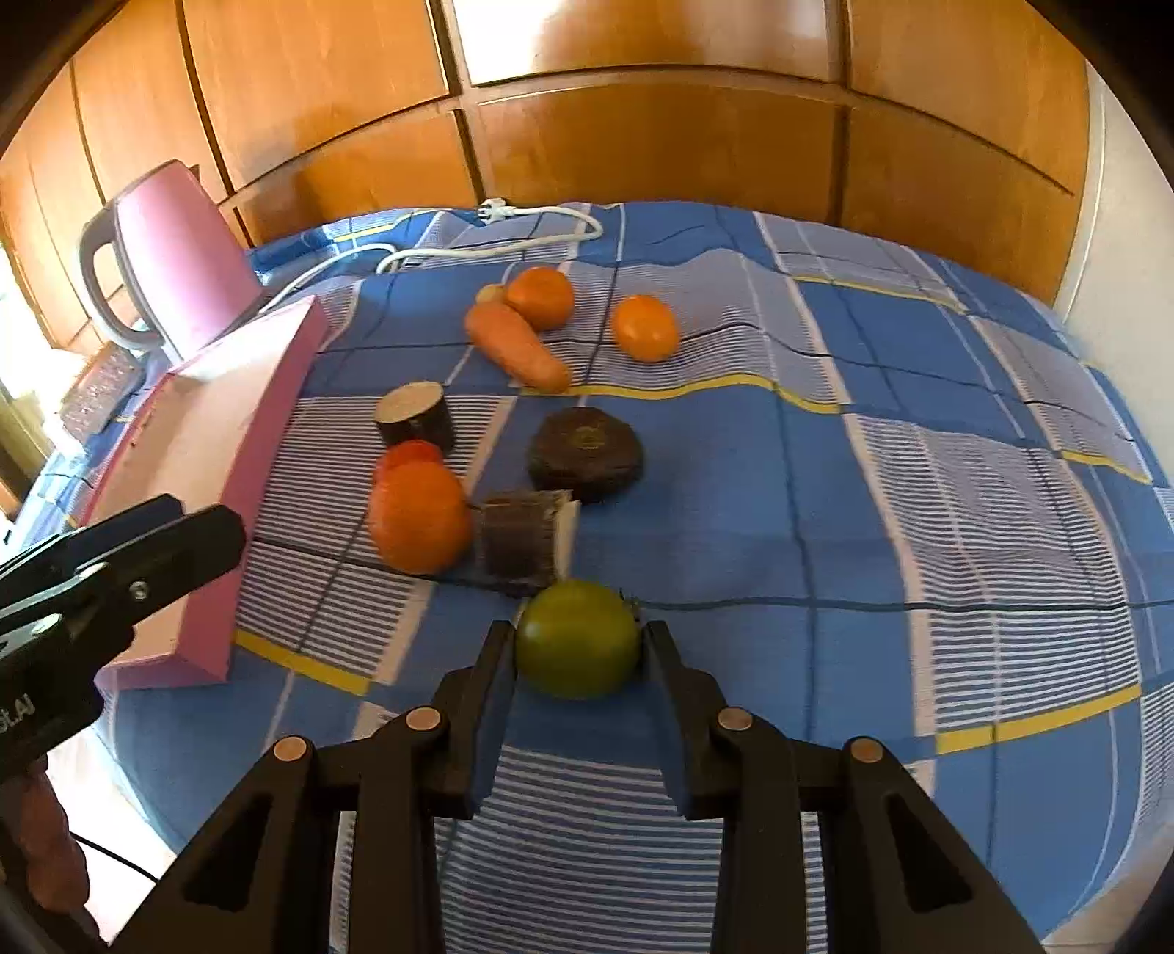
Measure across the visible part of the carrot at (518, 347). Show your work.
Real size ~ 2.5 cm
Edges: (499, 367), (534, 332)
Size in pixels = sqrt((534 - 499)**2 + (367 - 332)**2) = 49 px
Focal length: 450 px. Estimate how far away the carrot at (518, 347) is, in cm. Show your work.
Depth = focal length * real size / size in pixels = 450 * 2.5 / 49 = 23.0 cm
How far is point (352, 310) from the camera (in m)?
0.306
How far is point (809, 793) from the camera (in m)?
0.060
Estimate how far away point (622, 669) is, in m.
0.109
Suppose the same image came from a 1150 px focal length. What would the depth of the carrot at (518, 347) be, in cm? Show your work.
Depth = focal length * real size / size in pixels = 1150 * 2.5 / 49 = 58.7 cm
